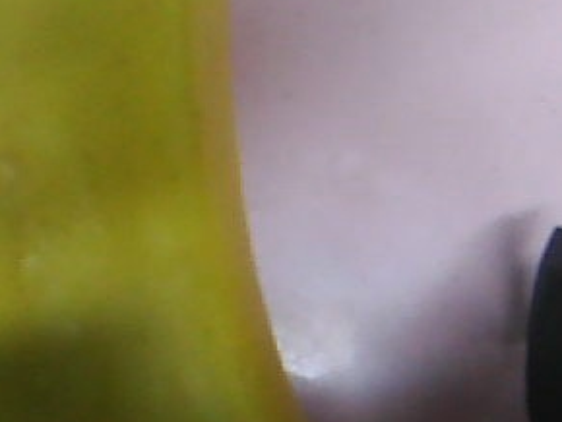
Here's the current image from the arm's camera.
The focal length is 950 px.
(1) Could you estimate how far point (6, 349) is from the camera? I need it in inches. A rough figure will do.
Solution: 4
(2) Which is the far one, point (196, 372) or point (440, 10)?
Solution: point (440, 10)
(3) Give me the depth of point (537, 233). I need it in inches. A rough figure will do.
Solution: 5
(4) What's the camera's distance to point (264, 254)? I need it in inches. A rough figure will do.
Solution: 5
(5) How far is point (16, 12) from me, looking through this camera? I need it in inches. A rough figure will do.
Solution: 4
